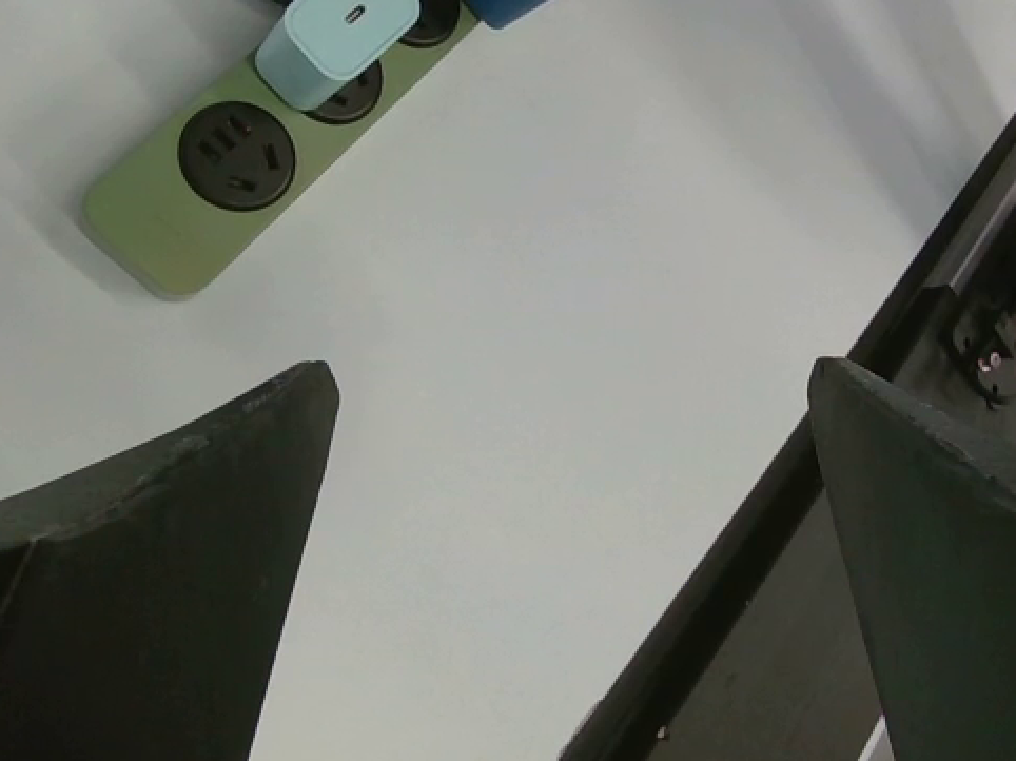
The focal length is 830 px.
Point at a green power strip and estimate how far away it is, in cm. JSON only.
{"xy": [165, 235], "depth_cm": 26.1}
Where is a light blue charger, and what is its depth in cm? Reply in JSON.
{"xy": [340, 26], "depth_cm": 25.1}
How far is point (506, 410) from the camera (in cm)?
35.0
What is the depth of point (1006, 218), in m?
0.544
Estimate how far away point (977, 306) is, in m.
0.512
